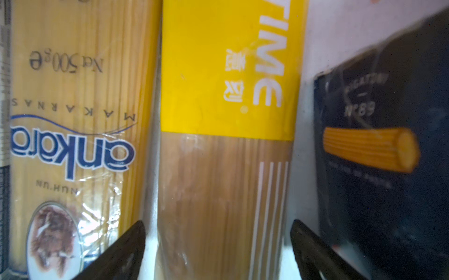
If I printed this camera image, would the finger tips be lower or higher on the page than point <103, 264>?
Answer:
Higher.
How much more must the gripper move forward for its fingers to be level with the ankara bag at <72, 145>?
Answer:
1.5 centimeters.
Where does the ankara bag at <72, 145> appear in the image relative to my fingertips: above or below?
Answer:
Above.
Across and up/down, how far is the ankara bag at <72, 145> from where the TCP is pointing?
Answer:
Left: 7.8 centimeters; up: 4.6 centimeters.
